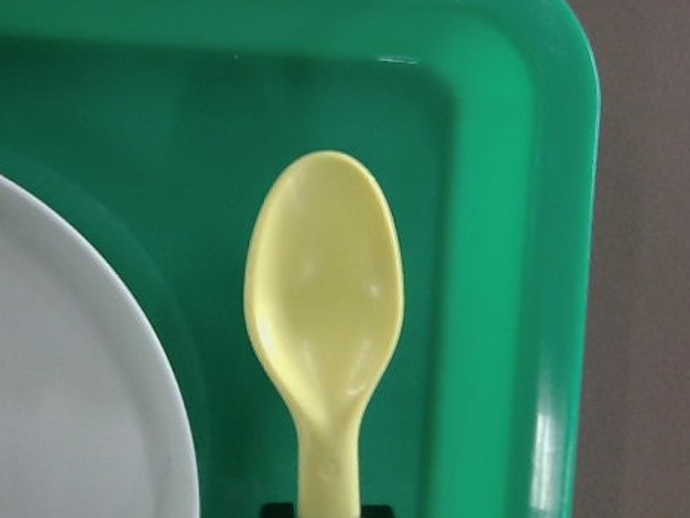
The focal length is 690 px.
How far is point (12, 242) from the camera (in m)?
0.173
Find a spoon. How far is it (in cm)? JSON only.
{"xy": [324, 302], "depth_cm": 15.2}
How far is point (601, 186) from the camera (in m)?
0.198
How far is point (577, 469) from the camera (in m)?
0.198
